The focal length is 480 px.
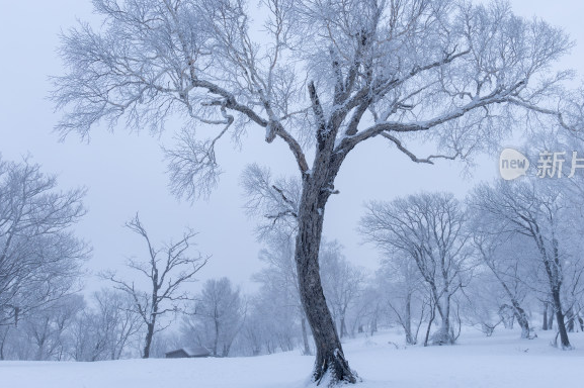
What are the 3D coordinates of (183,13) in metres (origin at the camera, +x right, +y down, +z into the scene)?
(-2.27, -3.80, 10.09)

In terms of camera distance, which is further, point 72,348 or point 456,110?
point 72,348

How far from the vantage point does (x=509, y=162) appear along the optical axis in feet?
49.2

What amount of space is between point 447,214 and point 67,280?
22600 millimetres

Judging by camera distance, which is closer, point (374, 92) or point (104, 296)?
point (374, 92)

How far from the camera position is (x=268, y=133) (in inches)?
394

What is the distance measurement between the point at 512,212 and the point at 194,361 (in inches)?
687

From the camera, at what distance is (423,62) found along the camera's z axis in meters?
10.2

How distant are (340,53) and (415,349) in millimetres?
23572

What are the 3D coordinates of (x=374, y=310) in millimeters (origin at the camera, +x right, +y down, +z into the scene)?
(10519, 14680, 61444)

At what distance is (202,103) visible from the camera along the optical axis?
1026cm

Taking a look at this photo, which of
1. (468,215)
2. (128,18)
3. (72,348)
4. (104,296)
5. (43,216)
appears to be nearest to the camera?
(128,18)

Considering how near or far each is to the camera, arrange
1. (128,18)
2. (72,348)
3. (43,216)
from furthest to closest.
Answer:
(72,348) → (43,216) → (128,18)

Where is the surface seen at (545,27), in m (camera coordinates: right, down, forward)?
(5.66, -3.72, 10.31)

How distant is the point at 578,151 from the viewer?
2083 cm

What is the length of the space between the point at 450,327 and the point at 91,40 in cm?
2905

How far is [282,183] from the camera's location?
2110cm

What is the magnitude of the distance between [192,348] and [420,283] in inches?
775

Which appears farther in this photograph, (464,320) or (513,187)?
(464,320)

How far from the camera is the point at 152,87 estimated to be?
10319 mm

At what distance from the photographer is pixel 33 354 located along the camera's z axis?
189 ft

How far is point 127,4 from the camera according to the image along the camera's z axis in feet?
33.5

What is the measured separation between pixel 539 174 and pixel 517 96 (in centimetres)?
1254
